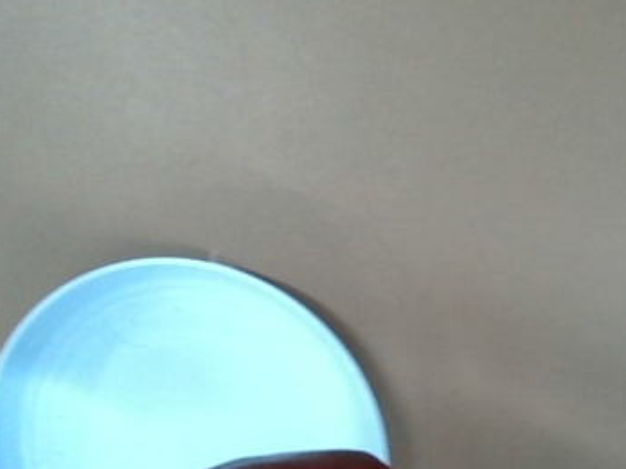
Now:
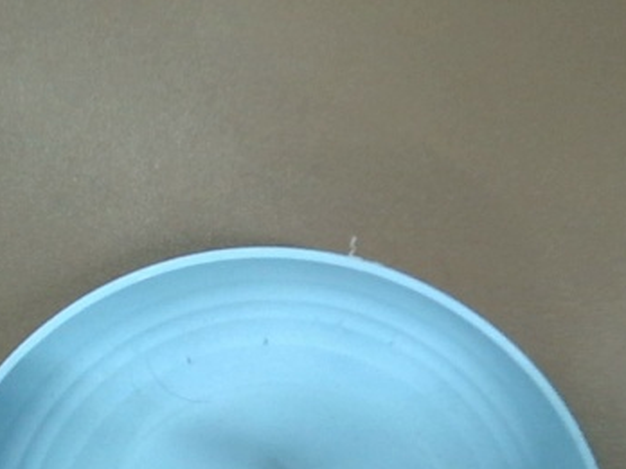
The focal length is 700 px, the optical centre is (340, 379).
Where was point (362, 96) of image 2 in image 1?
[230, 150]
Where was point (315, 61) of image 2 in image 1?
[199, 129]
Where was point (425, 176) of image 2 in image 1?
[273, 202]
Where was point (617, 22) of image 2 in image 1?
[397, 93]
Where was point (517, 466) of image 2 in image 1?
[331, 389]
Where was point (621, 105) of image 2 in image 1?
[401, 150]
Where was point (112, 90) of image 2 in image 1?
[75, 152]
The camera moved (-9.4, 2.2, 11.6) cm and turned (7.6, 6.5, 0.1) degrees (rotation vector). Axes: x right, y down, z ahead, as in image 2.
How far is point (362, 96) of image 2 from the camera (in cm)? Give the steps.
Same point in image 1: (230, 150)
Lens distortion: small
Without the rotation = (230, 150) rotated by (-7.6, -6.5, -0.1) degrees = (152, 245)
Parallax in x = 152 − 362 = -210 px
Pixels from centre = 152 − 340 = -188 px
Depth = (focal length × move right − pixels from centre × move ahead) ÷ parallax = (700 × (-9.4) − (-188) × 11.6) ÷ (-210) = (-6580 − (-2180.8)) ÷ (-210) = -4399.2 ÷ (-210) = 20.9 cm
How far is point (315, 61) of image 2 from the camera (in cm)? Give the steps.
Same point in image 1: (199, 129)
Lens distortion: small
Without the rotation = (199, 129) rotated by (-7.6, -6.5, -0.1) degrees = (121, 224)
Parallax in x = 121 − 315 = -194 px
Pixels from centre = 121 − 340 = -219 px
Depth = (focal length × move right − pixels from centre × move ahead) ÷ parallax = (700 × (-9.4) − (-219) × 11.6) ÷ (-194) = (-6580 − (-2540.4)) ÷ (-194) = -4039.6 ÷ (-194) = 20.8 cm
